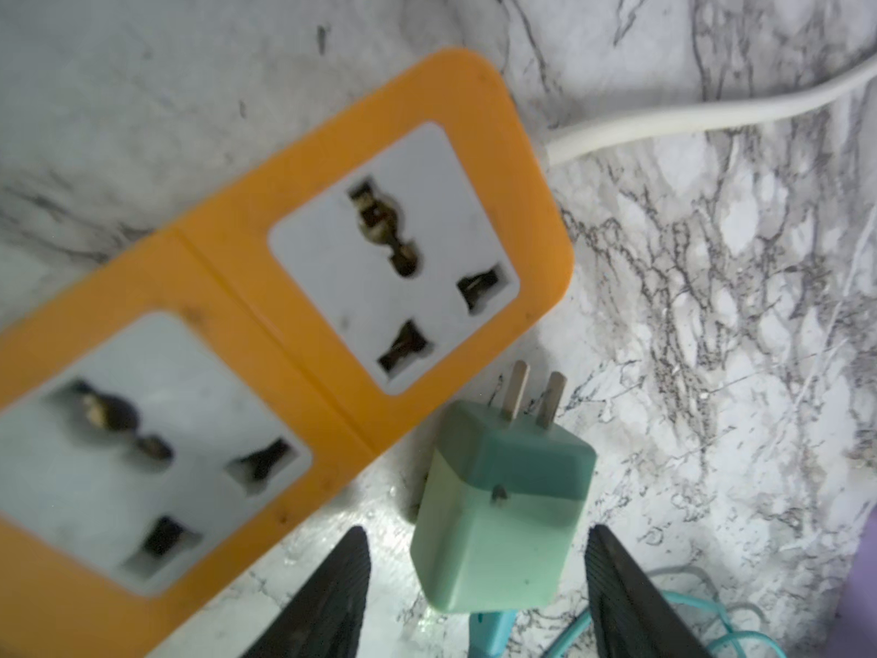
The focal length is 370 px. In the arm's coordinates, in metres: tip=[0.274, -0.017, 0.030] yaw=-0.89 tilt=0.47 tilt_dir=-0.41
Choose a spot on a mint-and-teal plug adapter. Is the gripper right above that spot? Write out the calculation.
Mint-and-teal plug adapter: at (502, 514)
Spot straight below the gripper: (470, 543)
Error right in the picture ≈ 0.007 m
Error up in the picture ≈ 0.010 m
Picture right, in the arm's axes = (cos(yaw), sin(yaw)) = (cos(-0.89), sin(-0.89)) = (0.629, -0.777)
Picture up, in the arm's axes = (-sin(yaw), cos(yaw)) = (0.777, 0.629)
Move = error right × picture right + error up × picture up = 0.007 × (0.629, -0.777) + 0.010 × (0.777, 0.629) = (0.012, 0.001) m
Target = tip + move = (0.274, -0.017) + (0.012, 0.001) = (0.286, -0.016) m
Length of the move = √(0.012² + 0.001²) = 0.012 m
Lined up (within 0.02 m)? 0.012 < 0.02, so yes
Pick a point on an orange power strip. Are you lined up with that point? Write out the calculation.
Orange power strip: at (252, 319)
Spot straight below the gripper: (470, 543)
Error right in the picture ≈ -0.041 m
Error up in the picture ≈ 0.061 m
Picture right, in the arm's axes = (cos(yaw), sin(yaw)) = (cos(-0.89), sin(-0.89)) = (0.629, -0.777)
Picture up, in the arm's axes = (-sin(yaw), cos(yaw)) = (0.777, 0.629)
Move = error right × picture right + error up × picture up = -0.041 × (0.629, -0.777) + 0.061 × (0.777, 0.629) = (0.022, 0.070) m
Target = tip + move = (0.274, -0.017) + (0.022, 0.070) = (0.296, 0.053) m
Length of the move = √(0.022² + 0.070²) = 0.073 m
Lined up (within 0.02 m)? 0.073 ≥ 0.02, so no
